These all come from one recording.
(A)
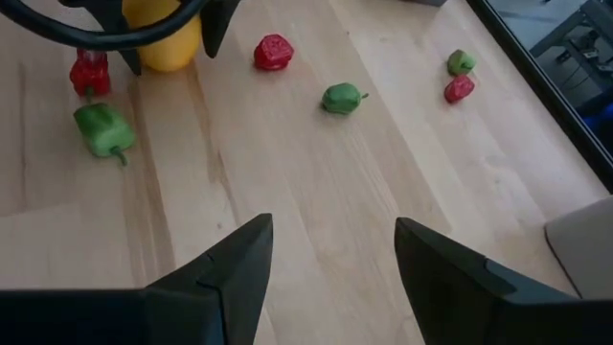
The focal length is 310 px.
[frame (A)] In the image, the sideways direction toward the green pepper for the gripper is left.
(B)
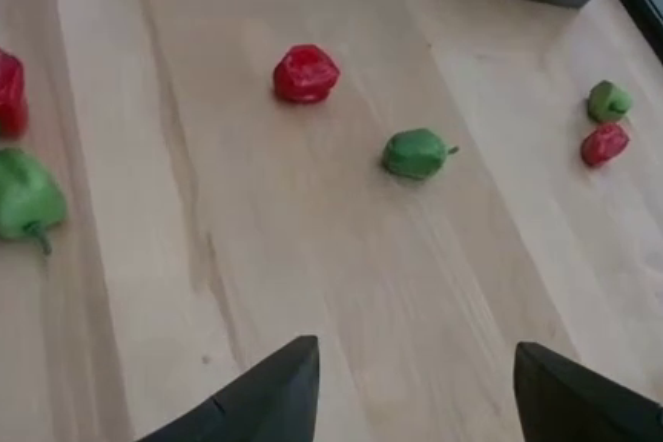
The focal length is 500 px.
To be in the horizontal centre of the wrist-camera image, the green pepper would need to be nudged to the right.
